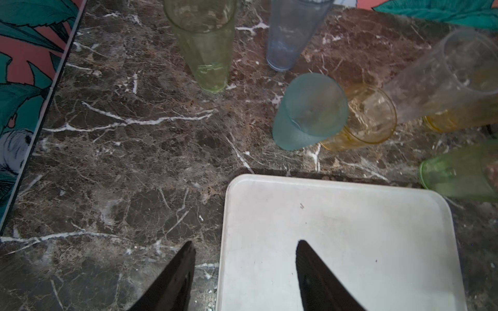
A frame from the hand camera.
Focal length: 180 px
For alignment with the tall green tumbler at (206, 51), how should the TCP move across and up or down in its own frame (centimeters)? Go 4cm left and 9cm up.
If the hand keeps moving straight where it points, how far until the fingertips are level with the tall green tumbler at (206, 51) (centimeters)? 19cm.
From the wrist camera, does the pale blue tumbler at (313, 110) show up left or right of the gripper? Should be right.
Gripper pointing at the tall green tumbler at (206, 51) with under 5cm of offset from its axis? no
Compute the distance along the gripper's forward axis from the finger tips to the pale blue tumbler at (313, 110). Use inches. Still 6in.
